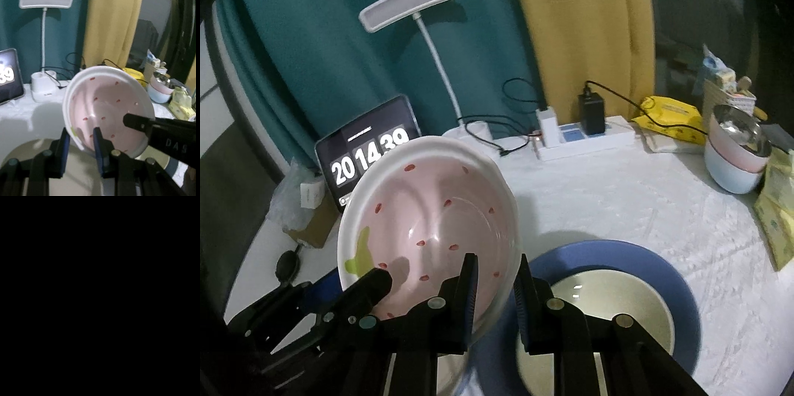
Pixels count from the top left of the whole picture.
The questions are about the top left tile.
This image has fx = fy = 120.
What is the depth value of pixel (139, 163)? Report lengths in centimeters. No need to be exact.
7 centimeters.

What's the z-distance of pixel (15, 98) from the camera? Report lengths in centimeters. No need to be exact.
32 centimeters.

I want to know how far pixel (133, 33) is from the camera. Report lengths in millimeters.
436 millimeters.

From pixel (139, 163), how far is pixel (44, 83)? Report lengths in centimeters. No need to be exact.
38 centimeters.

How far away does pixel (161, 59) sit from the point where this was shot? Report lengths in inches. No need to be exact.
47 inches.

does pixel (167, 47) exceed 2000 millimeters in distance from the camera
No.

